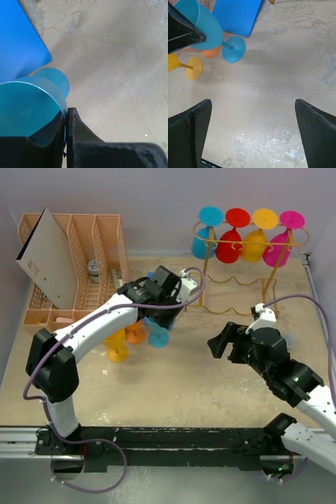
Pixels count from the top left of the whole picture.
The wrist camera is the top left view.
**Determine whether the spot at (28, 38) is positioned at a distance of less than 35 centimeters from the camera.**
Yes

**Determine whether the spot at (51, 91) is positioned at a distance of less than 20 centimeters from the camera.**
Yes

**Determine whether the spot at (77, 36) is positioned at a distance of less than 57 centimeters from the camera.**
Yes

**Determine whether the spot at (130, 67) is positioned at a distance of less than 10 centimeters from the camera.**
No

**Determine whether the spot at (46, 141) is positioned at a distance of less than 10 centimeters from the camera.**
Yes

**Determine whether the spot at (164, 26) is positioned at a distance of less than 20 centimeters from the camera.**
No

